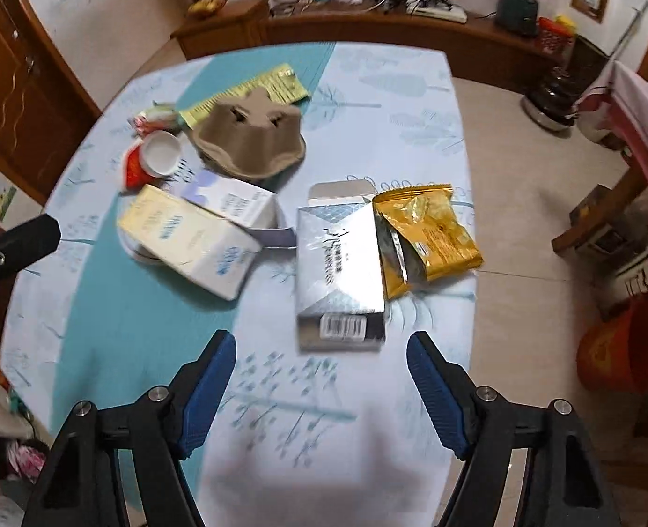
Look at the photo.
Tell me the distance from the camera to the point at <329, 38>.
Roughly 136.8cm.
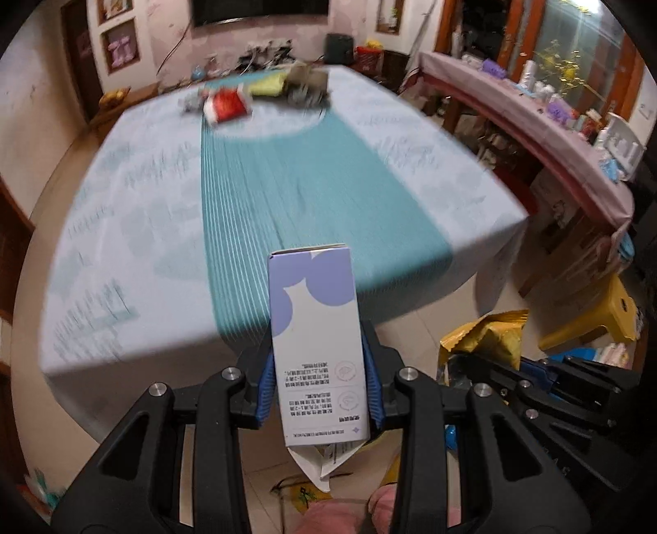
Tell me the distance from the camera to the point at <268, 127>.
Roughly 38.3cm.
